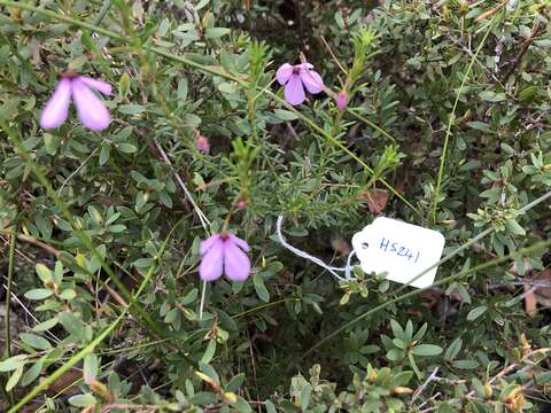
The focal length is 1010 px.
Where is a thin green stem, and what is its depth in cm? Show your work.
Location: (451, 124)
Edge pixels: (433, 223), (495, 16)
Apparent size = √((495 - 433)² + (223 - 16)²) = 216 px
Actual size ≈ 9.2 cm
Distance = focal length × actual size / apparent size = 1010 × 9.2 / 216 = 43.0 cm
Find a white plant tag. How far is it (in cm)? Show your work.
Location: (398, 250)
Edge pixels: (352, 240), (439, 259)
Apparent size = √((439 - 352)² + (259 - 240)²) = 89 px
Actual size ≈ 3.6 cm
Distance = focal length × actual size / apparent size = 1010 × 3.6 / 89 = 40.9 cm
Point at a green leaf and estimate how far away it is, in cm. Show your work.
Location: (426, 350)
Edge pixels: (411, 350), (442, 350)
Apparent size = 442 - 411 = 31 px
Actual size ≈ 1.2 cm
Distance = focal length × actual size / apparent size = 1010 × 1.2 / 31 = 39.1 cm
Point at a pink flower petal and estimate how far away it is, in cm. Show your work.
Location: (90, 107)
Edge pixels: (74, 79), (102, 129)
Apparent size = √((102 - 74)² + (129 - 79)²) = 57 px
Actual size ≈ 1.9 cm
Distance = focal length × actual size / apparent size = 1010 × 1.9 / 57 = 33.7 cm
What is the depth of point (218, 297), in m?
0.42
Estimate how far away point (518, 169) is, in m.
0.44
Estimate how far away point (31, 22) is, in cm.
39.2
